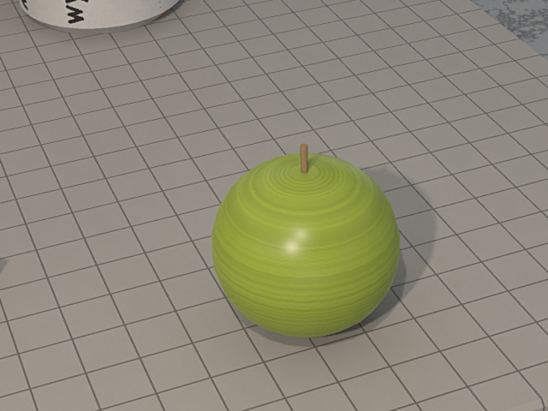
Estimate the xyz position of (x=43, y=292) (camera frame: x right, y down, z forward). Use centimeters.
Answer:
(-8.5, 3.2, 44.1)

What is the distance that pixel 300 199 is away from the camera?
0.384 meters

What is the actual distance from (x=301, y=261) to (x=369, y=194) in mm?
34

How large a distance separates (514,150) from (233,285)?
0.173 m

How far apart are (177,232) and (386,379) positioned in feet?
0.376

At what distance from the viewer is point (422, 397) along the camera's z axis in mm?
390

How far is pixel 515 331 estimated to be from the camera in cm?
41.6

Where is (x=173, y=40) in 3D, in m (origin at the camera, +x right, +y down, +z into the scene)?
(-0.051, -0.084, 0.607)

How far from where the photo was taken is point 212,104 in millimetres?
552

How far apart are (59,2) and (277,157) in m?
0.238

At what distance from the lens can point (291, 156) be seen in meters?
0.405

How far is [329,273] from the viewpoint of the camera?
1.248 feet

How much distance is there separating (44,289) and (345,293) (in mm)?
122

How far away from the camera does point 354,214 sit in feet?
1.263

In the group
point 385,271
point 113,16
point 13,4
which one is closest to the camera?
point 385,271

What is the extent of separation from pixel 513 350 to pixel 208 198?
5.72 inches

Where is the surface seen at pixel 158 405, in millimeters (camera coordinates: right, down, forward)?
(-38, 65, 391)

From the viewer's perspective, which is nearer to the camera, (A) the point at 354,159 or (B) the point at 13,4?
(A) the point at 354,159

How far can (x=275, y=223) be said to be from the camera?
1.253ft

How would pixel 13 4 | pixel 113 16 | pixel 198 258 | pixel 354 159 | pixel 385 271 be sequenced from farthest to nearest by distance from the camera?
pixel 13 4, pixel 113 16, pixel 354 159, pixel 198 258, pixel 385 271

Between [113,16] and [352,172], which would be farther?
[113,16]

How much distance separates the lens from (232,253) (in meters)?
0.390
